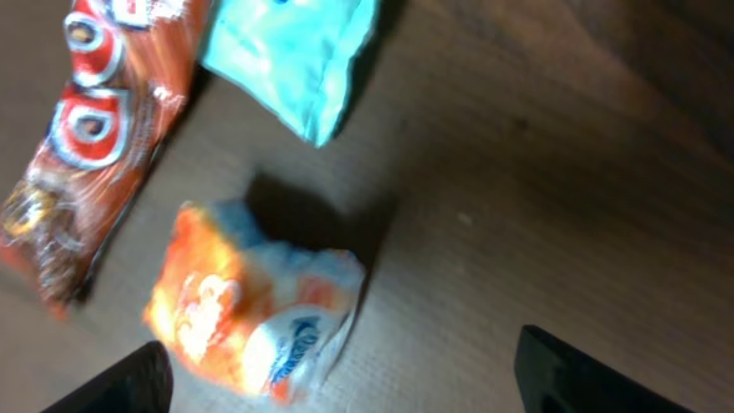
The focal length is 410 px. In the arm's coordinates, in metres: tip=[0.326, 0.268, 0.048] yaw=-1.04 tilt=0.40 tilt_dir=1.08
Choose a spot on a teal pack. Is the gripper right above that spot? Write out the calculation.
Teal pack: pixel (283, 45)
Where the gripper would land: (361, 312)
Gap right in the image ~ -0.022 m
Gap up in the image ~ 0.086 m
Image right, in the arm's axes = (cos(yaw), sin(yaw)) = (cos(-1.04), sin(-1.04)) = (0.506, -0.862)
Image up, in the arm's axes = (-sin(yaw), cos(yaw)) = (0.862, 0.506)
Move = gap right * image right + gap up * image up = -0.022 * (0.506, -0.862) + 0.086 * (0.862, 0.506) = (0.063, 0.062) m
Target = tip + move = (0.326, 0.268) + (0.063, 0.062) = (0.389, 0.330) m
Distance to move = sqrt(0.063**2 + 0.062**2) = 0.088 m
Lined up (within 0.02 m)? 0.088 >= 0.02, so no
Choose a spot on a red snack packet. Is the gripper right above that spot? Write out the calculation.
Red snack packet: pixel (131, 36)
Where the gripper would land: (361, 312)
Gap right in the image ~ -0.071 m
Gap up in the image ~ 0.091 m
Image right, in the arm's axes = (cos(yaw), sin(yaw)) = (cos(-1.04), sin(-1.04)) = (0.506, -0.862)
Image up, in the arm's axes = (-sin(yaw), cos(yaw)) = (0.862, 0.506)
Move = gap right * image right + gap up * image up = -0.071 * (0.506, -0.862) + 0.091 * (0.862, 0.506) = (0.043, 0.107) m
Target = tip + move = (0.326, 0.268) + (0.043, 0.107) = (0.369, 0.375) m
Distance to move = sqrt(0.043**2 + 0.107**2) = 0.115 m
Lined up (within 0.02 m)? 0.115 >= 0.02, so no
